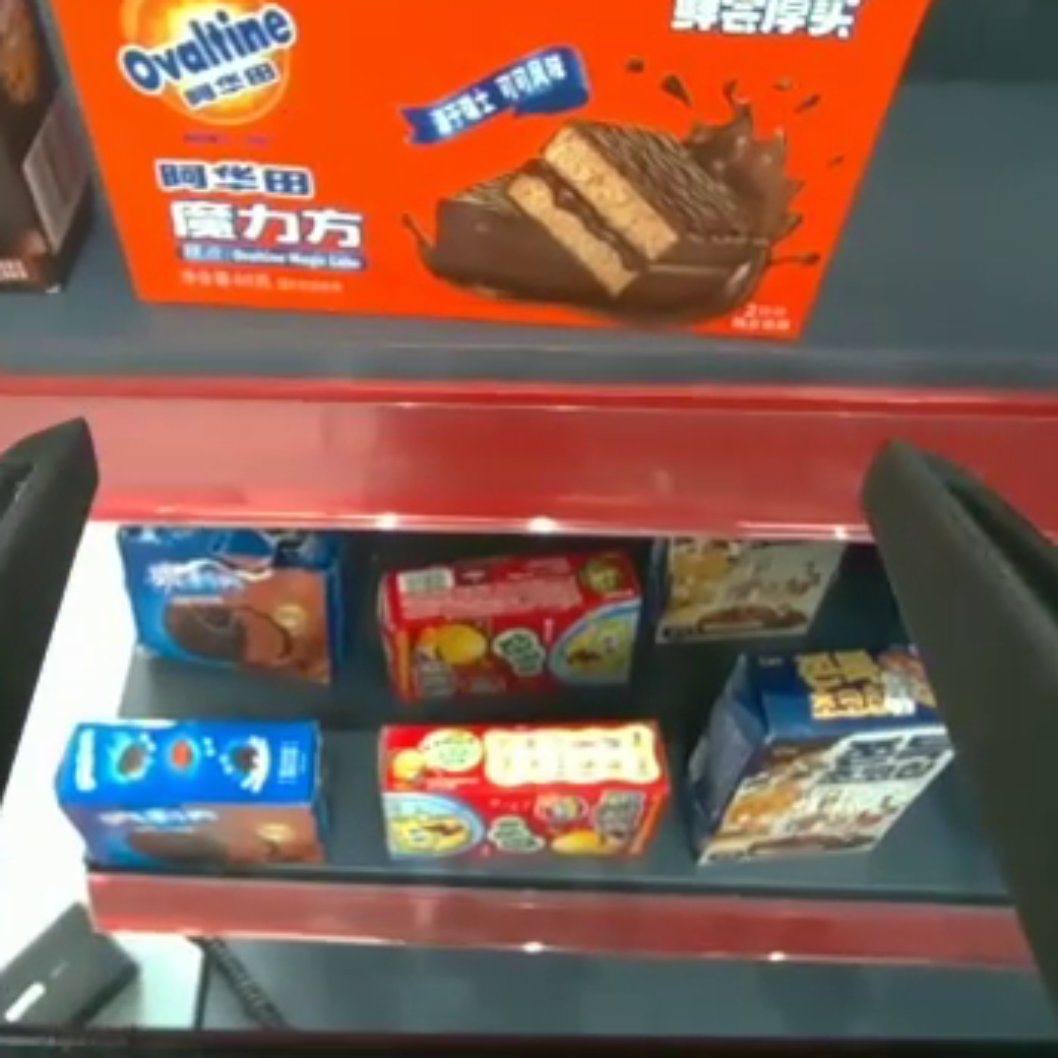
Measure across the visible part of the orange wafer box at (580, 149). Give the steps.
Real span ≈ 15.7 cm
Edges: (96, 149), (870, 149)
Span in the image = 870 - 96 = 774 px
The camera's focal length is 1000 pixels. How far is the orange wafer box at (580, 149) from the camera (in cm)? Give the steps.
Depth = focal length * real span / span in the image = 1000 * 15.7 / 774 = 20.3 cm
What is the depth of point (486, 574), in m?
0.545
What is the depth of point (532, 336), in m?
0.228
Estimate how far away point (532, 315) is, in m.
0.231
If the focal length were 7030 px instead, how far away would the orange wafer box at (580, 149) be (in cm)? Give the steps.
Depth = focal length * real span / span in the image = 7030 * 15.7 / 774 = 142.6 cm
